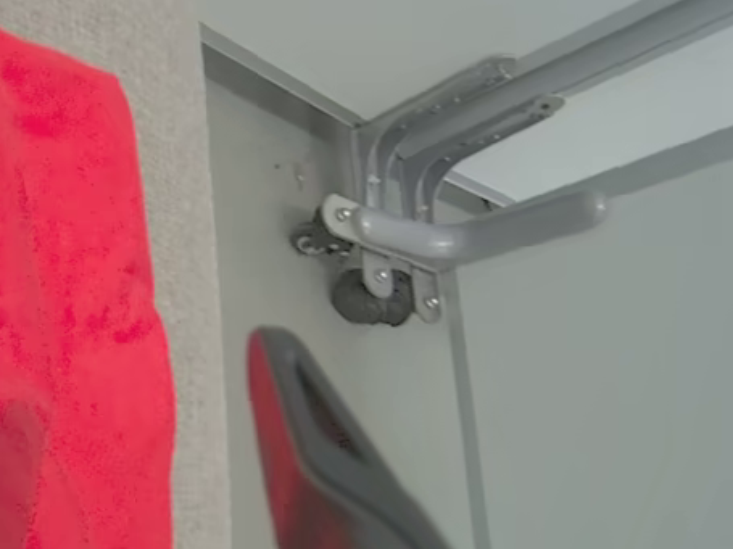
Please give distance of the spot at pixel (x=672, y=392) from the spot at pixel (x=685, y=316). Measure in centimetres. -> 7.0 centimetres
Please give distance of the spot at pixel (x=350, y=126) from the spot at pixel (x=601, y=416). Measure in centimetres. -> 41.1 centimetres
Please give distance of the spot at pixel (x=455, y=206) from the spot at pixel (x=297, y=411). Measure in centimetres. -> 102.1 centimetres
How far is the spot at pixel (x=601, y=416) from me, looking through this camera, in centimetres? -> 85.1 centimetres
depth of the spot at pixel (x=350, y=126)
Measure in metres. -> 0.982 metres
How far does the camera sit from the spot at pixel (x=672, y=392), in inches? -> 32.2 inches
